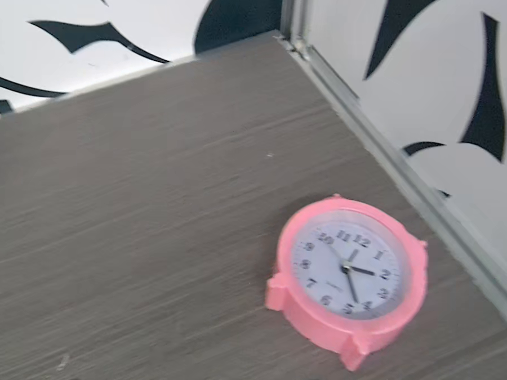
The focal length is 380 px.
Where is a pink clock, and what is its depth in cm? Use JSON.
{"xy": [347, 286], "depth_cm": 27.2}
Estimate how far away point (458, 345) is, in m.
0.27
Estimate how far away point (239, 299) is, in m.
0.31
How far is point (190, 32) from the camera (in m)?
0.52
